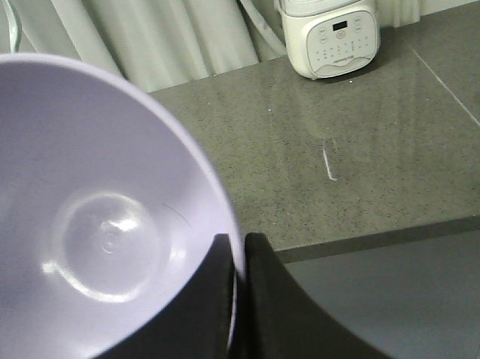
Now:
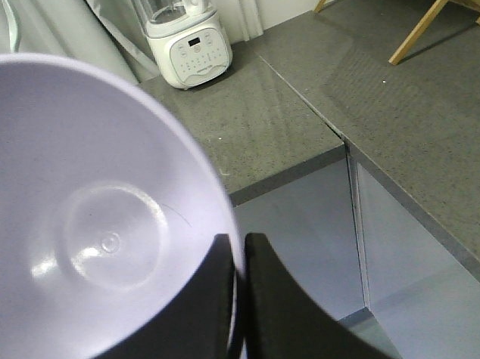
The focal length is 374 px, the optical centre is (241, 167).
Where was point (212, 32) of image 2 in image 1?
[364, 16]
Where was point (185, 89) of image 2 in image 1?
[313, 79]
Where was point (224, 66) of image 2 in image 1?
[368, 59]
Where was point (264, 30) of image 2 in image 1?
[422, 16]
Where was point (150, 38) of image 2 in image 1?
[286, 15]
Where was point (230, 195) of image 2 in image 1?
[361, 238]
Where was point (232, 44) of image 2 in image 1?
[380, 31]
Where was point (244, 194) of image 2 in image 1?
[379, 239]
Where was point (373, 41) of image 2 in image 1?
out of view
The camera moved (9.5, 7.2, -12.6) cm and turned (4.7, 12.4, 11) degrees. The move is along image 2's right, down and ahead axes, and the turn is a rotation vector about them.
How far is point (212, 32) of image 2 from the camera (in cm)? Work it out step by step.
In image 1: (364, 16)
Lens distortion: small
Corrected for the turn = (364, 16) rotated by (-4.7, -12.4, -11) degrees = (251, 44)
Shift in x = 251 − 212 = 39 px
Pixels from centre = 251 − 241 = 10 px
Depth = (focal length × move right − pixels from centre × move ahead) / shift = (374 × 9.5 − 10 × (-12.6)) / 39 = (3553 − (-126)) / 39 = 3679 / 39 = 94.3 cm
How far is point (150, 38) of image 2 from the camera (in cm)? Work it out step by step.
In image 1: (286, 15)
Lens distortion: small
Corrected for the turn = (286, 15) rotated by (-4.7, -12.4, -11) degrees = (179, 51)
Shift in x = 179 − 150 = 29 px
Pixels from centre = 179 − 241 = -62 px
Depth = (focal length × move right − pixels from centre × move ahead) / shift = (374 × 9.5 − (-62) × (-12.6)) / 29 = (3553 − 781.2) / 29 = 2771.8 / 29 = 95.6 cm
